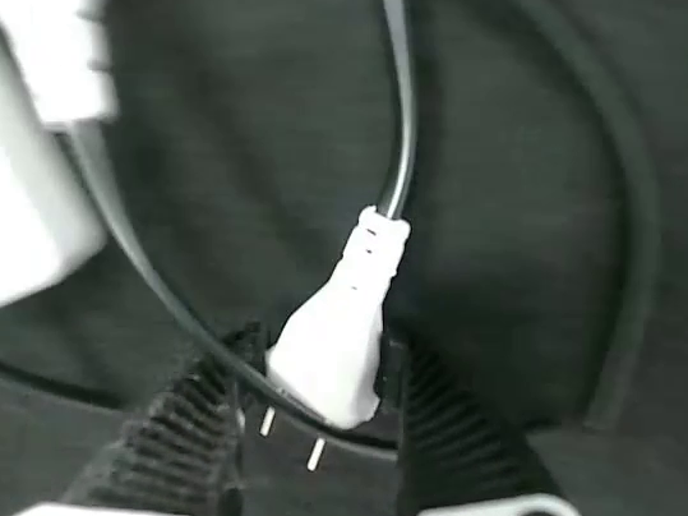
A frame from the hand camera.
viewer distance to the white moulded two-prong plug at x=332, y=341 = 11.5 centimetres
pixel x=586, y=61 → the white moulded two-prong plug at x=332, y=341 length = 6.9 centimetres
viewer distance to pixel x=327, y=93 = 10.6 centimetres
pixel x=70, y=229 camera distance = 10.9 centimetres
